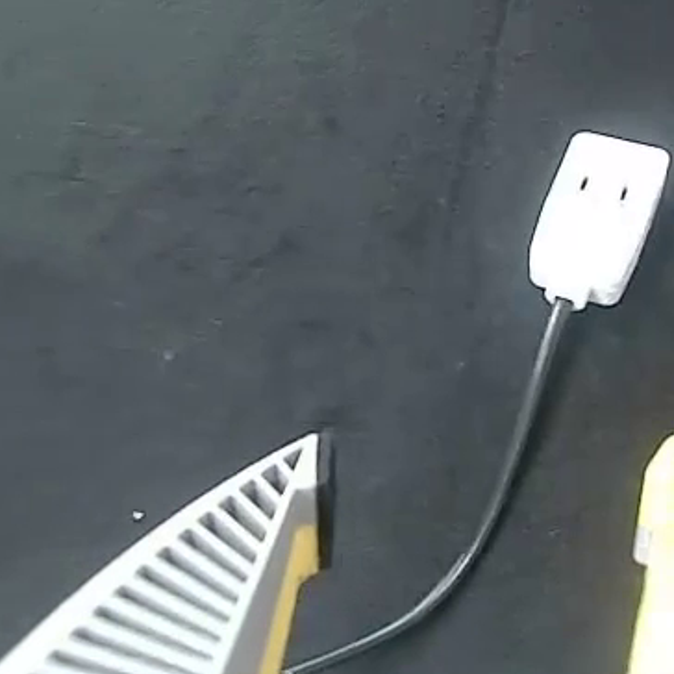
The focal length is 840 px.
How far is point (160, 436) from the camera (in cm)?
24.8
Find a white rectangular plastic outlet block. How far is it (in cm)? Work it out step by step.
Location: (610, 182)
Edge pixels: (569, 299), (622, 139)
Apparent size = sqrt((622 - 569)**2 + (299 - 139)**2) = 169 px
True size ~ 5.0 cm
Depth = focal length * true size / apparent size = 840 * 5.0 / 169 = 24.9 cm
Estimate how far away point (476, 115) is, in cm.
27.6
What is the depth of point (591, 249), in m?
0.237
